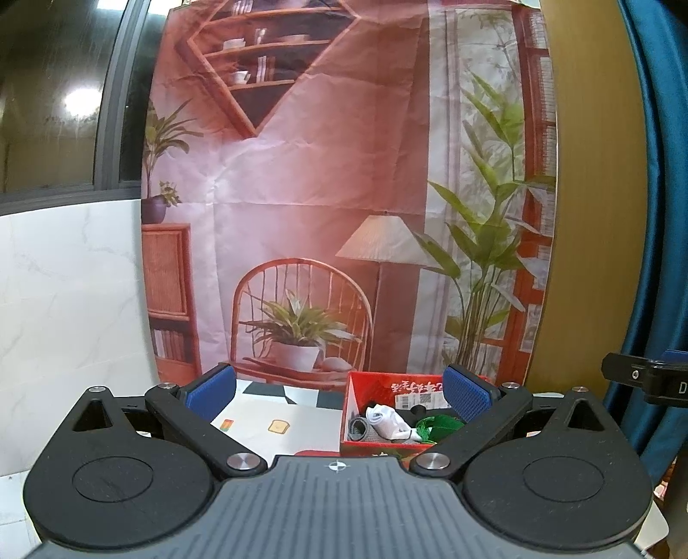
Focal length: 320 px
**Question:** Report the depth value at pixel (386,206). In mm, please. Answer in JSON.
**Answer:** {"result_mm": 813}

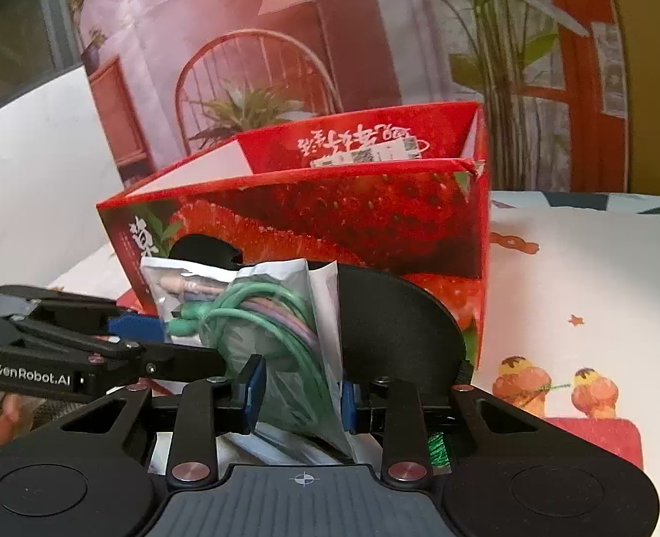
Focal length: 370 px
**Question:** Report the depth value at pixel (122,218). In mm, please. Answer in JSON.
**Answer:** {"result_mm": 271}

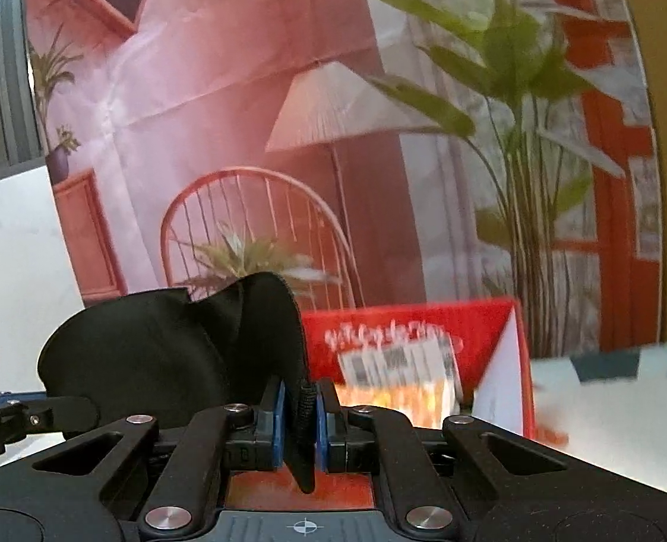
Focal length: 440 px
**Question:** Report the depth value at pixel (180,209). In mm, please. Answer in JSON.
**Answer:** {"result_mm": 838}

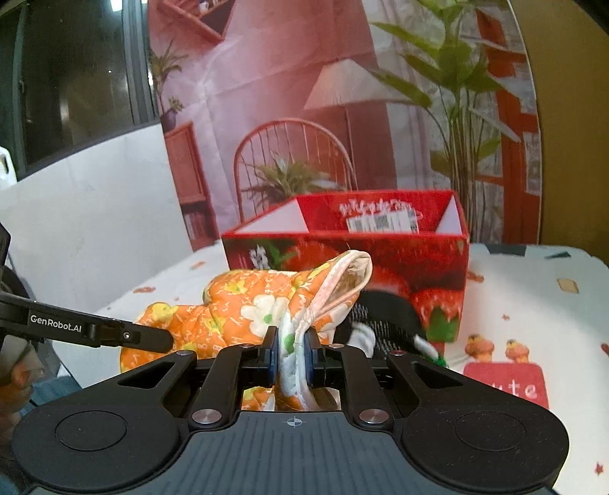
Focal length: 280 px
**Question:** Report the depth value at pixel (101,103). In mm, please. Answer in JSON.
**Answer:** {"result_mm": 1082}

